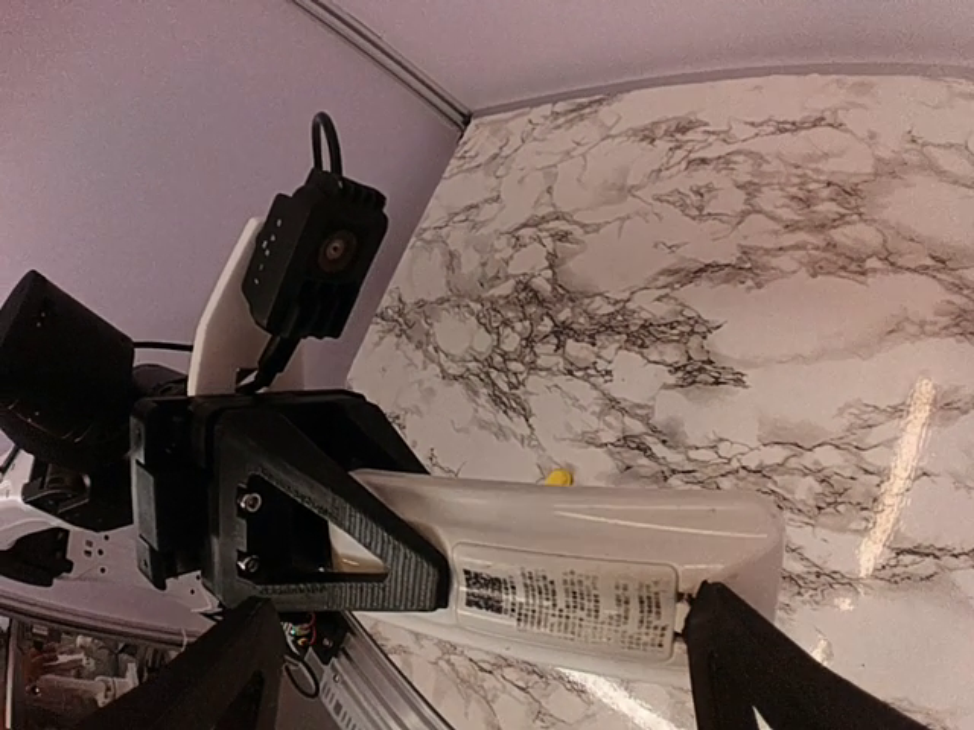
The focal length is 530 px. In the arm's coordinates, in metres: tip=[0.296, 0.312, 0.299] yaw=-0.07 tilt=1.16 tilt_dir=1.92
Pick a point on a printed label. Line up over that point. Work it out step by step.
Printed label: at (580, 604)
Going straight down, the gripper lands at: (560, 623)
Error right in the picture ≈ 0.006 m
Error up in the picture ≈ 0.004 m
Picture right, in the arm's axes = (cos(yaw), sin(yaw)) = (cos(-0.07), sin(-0.07)) = (0.998, -0.070)
Picture up, in the arm's axes = (-sin(yaw), cos(yaw)) = (0.070, 0.998)
Move = error right × picture right + error up × picture up = 0.006 × (0.998, -0.070) + 0.004 × (0.070, 0.998) = (0.006, 0.004) m
New position = tip + move = (0.296, 0.312) + (0.006, 0.004) = (0.302, 0.316) m
Length of the move = √(0.006² + 0.004²) = 0.007 m
Lined up to begin with (within 0.02 m)? 0.007 < 0.02, so yes
